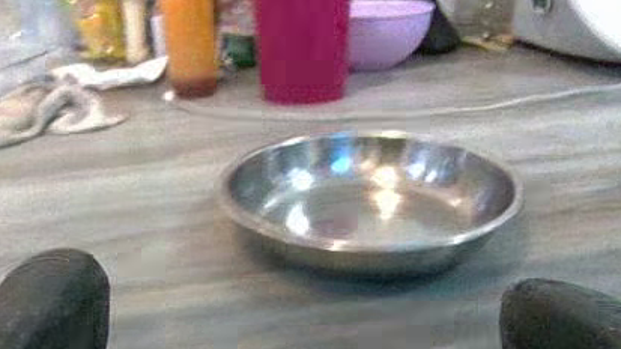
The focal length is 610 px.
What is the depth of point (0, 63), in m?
0.567
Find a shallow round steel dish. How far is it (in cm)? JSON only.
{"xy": [369, 199], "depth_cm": 35.0}
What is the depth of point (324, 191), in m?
0.359
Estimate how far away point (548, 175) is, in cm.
38.5
